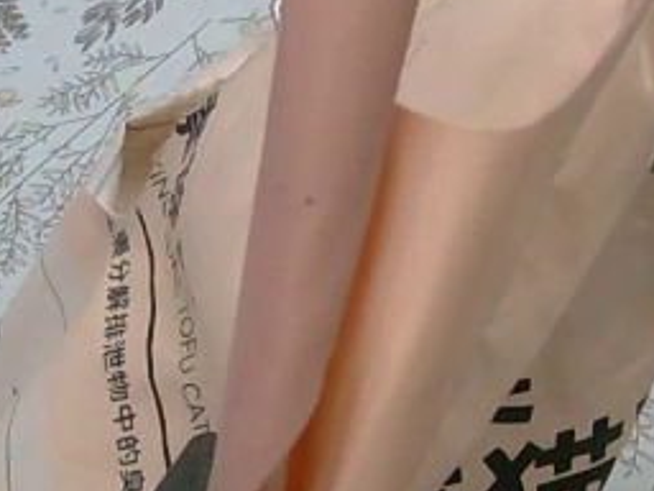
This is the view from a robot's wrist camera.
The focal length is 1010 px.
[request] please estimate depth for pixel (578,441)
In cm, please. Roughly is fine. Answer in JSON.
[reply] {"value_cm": 16}
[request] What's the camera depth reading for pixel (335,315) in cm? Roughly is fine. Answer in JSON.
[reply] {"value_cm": 7}
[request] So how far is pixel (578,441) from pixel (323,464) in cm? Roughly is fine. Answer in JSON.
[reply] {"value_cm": 10}
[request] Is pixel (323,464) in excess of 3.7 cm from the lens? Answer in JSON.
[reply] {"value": true}
